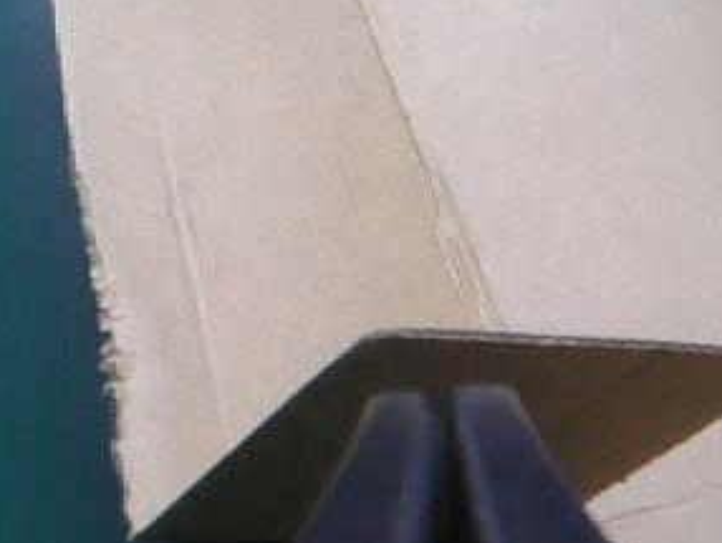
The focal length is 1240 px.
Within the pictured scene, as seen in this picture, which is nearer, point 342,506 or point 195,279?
point 342,506

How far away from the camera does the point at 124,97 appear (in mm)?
318

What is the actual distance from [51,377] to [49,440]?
0.057 ft

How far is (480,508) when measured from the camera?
3.72 inches

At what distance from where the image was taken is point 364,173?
1.141 ft

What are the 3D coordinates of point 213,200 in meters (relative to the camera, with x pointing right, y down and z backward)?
(-0.036, -0.017, -0.305)

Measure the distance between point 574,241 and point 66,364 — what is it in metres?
0.13

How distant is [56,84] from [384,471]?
0.30m

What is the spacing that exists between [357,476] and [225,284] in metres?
0.19

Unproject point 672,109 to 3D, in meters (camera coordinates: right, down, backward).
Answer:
(0.091, -0.047, -0.356)

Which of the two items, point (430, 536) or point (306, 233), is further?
point (306, 233)

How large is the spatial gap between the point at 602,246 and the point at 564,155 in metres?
0.03

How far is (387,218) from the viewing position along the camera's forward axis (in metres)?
0.34

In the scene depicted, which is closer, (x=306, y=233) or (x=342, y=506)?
(x=342, y=506)

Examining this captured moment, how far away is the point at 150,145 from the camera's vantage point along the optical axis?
307 mm

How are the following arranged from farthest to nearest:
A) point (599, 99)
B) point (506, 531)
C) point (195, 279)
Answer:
1. point (599, 99)
2. point (195, 279)
3. point (506, 531)

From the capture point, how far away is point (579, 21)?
38.0cm

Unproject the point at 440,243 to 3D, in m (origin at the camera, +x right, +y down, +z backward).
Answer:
(0.021, -0.007, -0.334)

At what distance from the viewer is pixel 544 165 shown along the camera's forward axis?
0.35 m

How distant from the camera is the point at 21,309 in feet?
1.09

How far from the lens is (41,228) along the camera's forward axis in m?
0.35

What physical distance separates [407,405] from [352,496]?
1.9cm

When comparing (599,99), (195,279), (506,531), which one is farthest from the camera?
(599,99)
